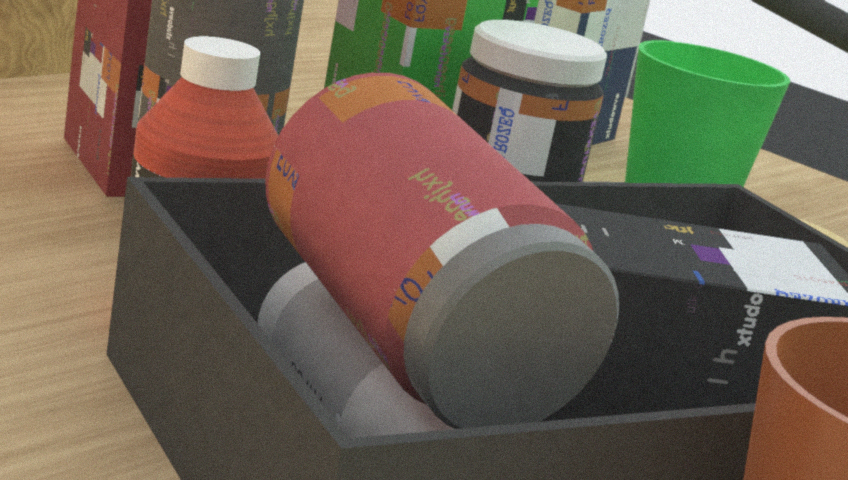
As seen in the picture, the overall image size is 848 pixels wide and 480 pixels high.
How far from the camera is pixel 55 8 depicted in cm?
88.8

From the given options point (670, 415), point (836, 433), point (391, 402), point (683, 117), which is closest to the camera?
point (836, 433)

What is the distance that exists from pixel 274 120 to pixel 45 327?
0.148 meters

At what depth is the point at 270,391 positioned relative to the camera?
42.0cm

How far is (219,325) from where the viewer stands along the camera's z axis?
45.6cm

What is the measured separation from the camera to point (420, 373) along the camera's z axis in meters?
0.422

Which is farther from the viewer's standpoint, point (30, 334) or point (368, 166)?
point (30, 334)

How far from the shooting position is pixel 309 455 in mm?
397

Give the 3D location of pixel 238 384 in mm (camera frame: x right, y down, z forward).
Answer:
(-57, 45, 442)

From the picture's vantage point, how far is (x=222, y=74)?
0.558 m

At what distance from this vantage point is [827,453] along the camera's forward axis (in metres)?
0.372

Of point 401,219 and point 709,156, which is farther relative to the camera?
point 709,156

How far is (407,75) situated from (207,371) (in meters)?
0.280

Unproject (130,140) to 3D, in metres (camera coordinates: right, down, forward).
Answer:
(-0.147, -0.050, 0.715)

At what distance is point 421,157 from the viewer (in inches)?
17.94

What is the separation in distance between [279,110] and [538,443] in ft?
0.964

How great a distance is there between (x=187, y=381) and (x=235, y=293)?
0.096m
